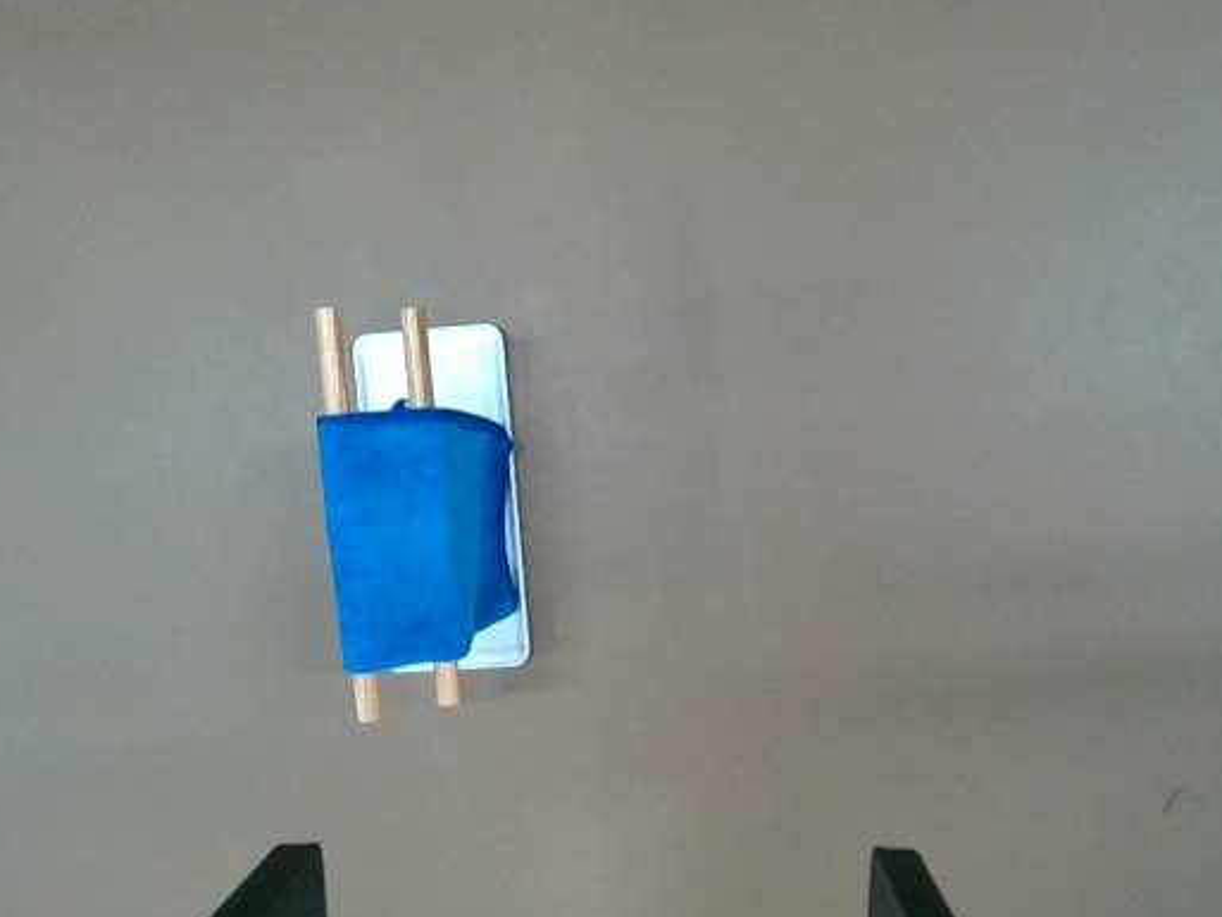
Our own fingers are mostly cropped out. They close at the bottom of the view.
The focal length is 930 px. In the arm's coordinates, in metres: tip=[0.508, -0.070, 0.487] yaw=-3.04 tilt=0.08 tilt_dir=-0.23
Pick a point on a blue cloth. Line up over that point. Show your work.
Blue cloth: at (418, 479)
Where the gripper would land: (694, 600)
Error right in the image ≈ -0.157 m
Error up in the image ≈ 0.085 m
Image right, in the arm's axes = (cos(yaw), sin(yaw)) = (cos(-3.04), sin(-3.04)) = (-0.995, -0.101)
Image up, in the arm's axes = (-sin(yaw), cos(yaw)) = (0.101, -0.995)
Move = error right · image right + error up · image up = -0.157 · (-0.995, -0.101) + 0.085 · (0.101, -0.995) = (0.165, -0.069) m
New position = tip + move = (0.508, -0.070) + (0.165, -0.069) = (0.673, -0.139) m
Length of the move = √(0.165² + (-0.069)²) = 0.179 m
Lined up before the move (within 0.02 m)? 0.179 ≥ 0.02, so no
